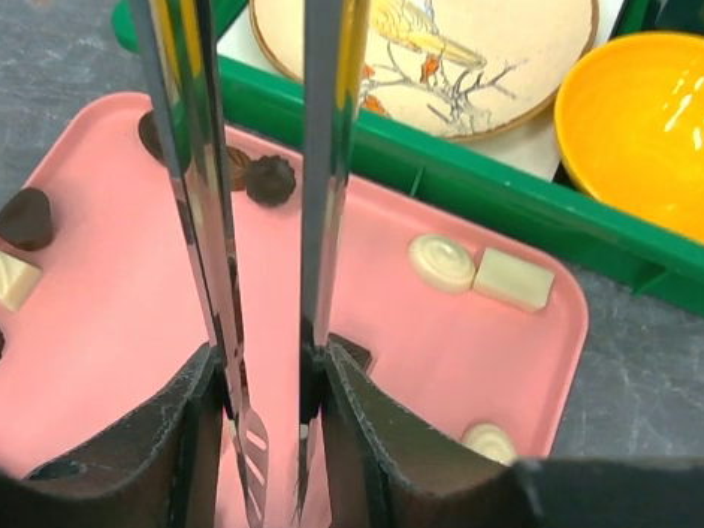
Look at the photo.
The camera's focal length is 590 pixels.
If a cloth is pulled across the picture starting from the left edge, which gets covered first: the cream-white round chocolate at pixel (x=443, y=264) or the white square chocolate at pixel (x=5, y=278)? the white square chocolate
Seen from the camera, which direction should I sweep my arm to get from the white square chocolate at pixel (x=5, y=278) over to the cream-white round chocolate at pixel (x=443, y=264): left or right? right
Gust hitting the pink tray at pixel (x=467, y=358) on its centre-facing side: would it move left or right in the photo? right
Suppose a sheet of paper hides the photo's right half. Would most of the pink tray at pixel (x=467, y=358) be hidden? yes
